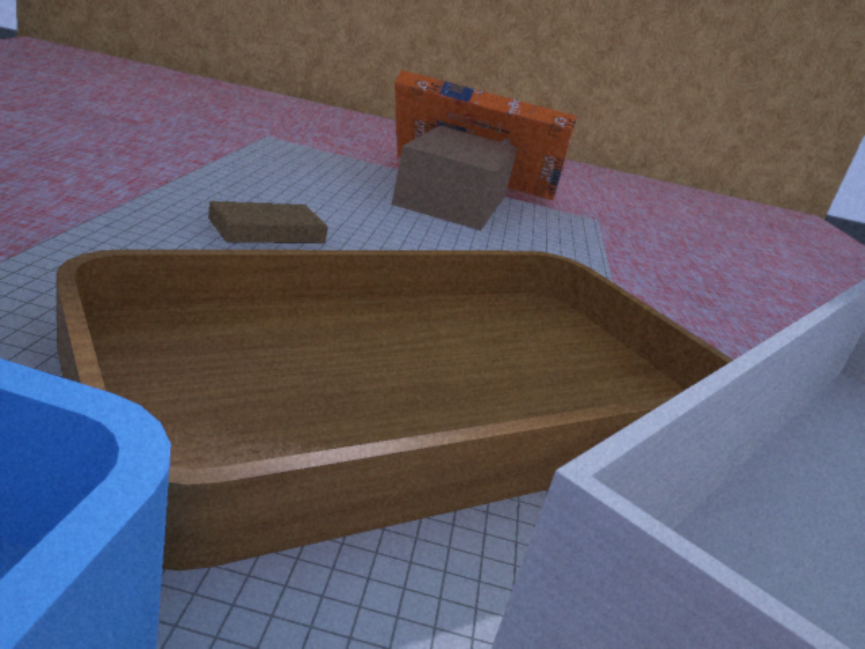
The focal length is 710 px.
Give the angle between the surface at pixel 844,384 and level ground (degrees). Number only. 0
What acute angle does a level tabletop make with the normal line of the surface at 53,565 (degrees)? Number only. 90
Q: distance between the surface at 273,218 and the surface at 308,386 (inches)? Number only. 6
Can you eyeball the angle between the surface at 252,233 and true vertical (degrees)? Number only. 0
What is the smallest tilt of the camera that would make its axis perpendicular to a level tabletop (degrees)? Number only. 65
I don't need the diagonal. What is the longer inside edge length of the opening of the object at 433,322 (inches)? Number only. 9
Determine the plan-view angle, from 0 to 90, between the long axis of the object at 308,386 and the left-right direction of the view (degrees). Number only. 30
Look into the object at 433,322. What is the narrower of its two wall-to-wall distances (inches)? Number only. 5
